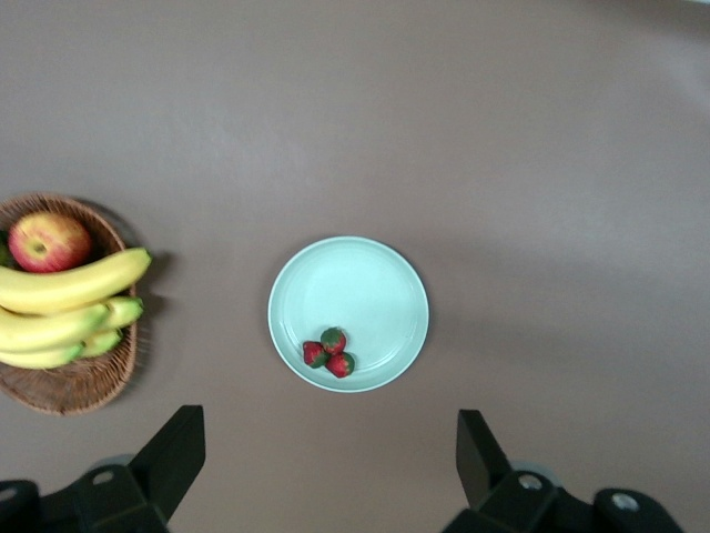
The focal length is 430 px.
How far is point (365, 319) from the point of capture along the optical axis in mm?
554

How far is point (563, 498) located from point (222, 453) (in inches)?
22.73

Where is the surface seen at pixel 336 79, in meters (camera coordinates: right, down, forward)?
(-0.026, -0.229, 0.511)

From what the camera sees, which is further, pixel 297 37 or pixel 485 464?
pixel 297 37

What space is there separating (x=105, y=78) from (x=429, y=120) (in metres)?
0.392

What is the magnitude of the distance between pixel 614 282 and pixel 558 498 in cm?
53.3

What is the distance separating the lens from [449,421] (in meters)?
0.582

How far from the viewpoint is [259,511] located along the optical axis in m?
0.605

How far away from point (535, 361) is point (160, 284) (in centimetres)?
50.1

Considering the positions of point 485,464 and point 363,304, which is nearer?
point 485,464

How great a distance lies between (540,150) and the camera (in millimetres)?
524

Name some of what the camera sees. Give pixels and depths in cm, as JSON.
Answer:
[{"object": "basket", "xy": [67, 389], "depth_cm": 55.9}, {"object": "plate", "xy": [366, 283], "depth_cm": 54.7}]

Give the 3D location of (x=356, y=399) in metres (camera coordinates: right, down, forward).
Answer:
(-0.002, 0.172, 0.578)

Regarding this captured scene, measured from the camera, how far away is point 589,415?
580 millimetres

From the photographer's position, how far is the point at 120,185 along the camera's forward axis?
53.1 centimetres

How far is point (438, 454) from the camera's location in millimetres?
590

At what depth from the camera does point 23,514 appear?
9.4cm

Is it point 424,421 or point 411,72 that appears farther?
point 424,421
